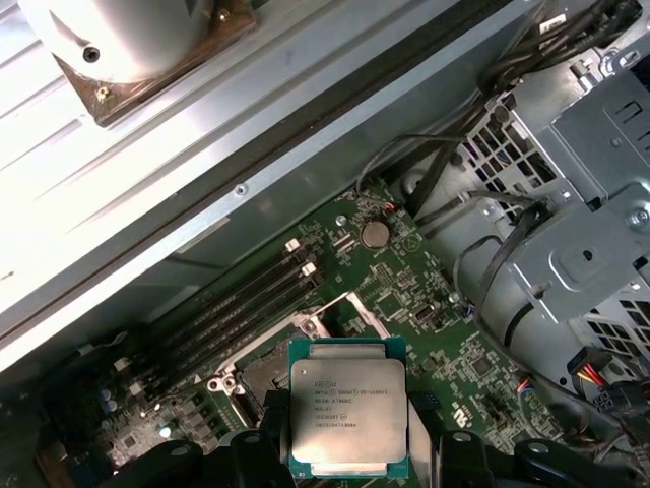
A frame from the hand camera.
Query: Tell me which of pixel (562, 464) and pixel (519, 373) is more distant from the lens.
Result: pixel (519, 373)
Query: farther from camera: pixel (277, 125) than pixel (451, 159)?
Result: no
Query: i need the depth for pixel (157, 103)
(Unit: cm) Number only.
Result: 32.7
